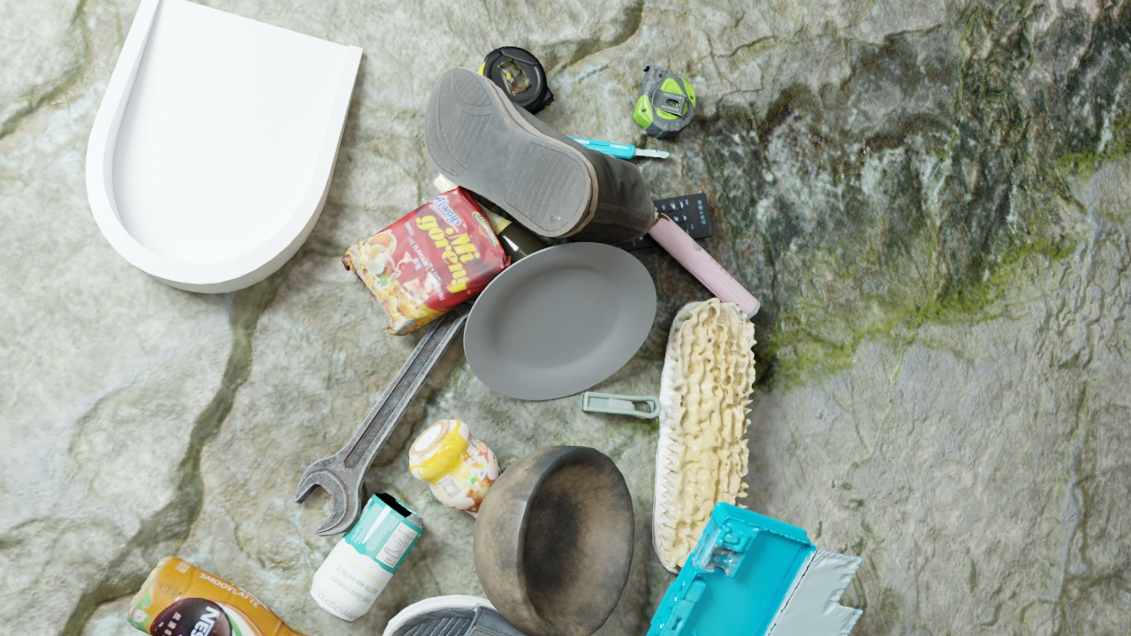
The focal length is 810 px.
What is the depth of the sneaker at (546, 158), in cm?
72.2
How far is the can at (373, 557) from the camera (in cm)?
69.2
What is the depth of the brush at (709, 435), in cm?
77.6
